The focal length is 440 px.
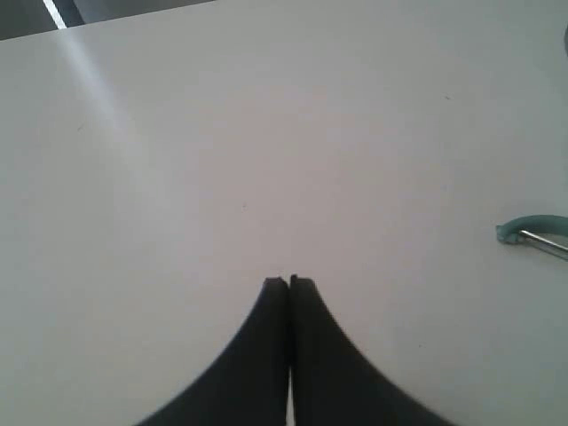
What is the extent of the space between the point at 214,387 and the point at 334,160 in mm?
292

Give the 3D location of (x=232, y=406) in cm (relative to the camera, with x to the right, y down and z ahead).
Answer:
(-0.7, 3.1, 6.3)

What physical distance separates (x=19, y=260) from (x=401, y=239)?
0.893 ft

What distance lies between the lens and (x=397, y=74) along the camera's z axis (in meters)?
0.431

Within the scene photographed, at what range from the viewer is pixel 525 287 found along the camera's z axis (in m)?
0.243

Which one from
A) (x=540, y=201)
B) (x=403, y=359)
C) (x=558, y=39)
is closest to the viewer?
(x=403, y=359)

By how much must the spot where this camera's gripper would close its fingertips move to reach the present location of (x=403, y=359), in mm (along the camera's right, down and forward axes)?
(59, 53, 104)

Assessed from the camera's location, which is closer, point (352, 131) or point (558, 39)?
point (352, 131)

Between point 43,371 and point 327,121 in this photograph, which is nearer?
point 43,371

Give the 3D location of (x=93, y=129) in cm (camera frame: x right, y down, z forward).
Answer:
(-19.2, -6.5, 44.7)

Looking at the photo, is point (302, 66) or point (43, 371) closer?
point (43, 371)

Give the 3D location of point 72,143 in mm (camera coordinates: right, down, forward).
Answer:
(-207, -49, 433)

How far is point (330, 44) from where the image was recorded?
1.650 ft

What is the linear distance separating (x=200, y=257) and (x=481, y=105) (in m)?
0.264

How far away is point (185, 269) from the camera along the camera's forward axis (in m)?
0.291

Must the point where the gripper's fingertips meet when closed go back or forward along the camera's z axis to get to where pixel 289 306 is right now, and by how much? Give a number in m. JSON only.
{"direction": "back", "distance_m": 0.021}

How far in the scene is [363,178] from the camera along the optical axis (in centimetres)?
32.9

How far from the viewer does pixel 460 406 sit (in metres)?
0.204

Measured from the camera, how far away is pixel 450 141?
344 mm

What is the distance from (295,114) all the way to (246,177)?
0.301ft

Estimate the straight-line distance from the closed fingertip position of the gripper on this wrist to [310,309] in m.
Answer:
0.024

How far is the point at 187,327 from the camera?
258mm

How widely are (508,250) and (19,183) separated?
15.59 inches

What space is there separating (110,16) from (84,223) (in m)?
0.635

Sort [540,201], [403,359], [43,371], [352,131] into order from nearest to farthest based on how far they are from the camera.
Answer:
[403,359], [43,371], [540,201], [352,131]

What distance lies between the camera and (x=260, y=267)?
0.282m

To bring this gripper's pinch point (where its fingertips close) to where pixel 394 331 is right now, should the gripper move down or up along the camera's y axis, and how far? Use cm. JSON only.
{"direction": "down", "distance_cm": 4.2}
